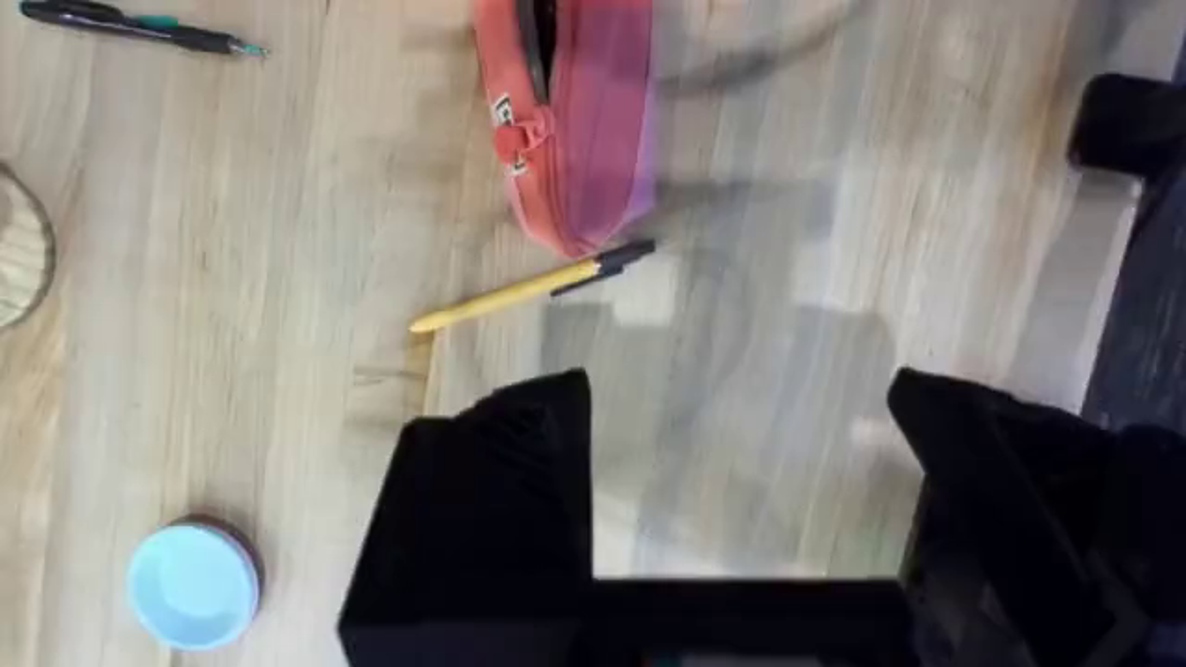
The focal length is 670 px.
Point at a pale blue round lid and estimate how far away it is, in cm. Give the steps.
Position in the image: (191, 584)
Opposite edges: (148, 534), (244, 630)
Size in the image = sqrt((244 - 148)^2 + (630 - 534)^2) = 136 px
True size: about 8.1 cm
Distance from the camera = focal length * true size / size in the image = 670 * 8.1 / 136 = 39.9 cm
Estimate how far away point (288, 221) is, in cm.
39.4
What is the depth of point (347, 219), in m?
0.390
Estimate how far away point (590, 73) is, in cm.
29.0
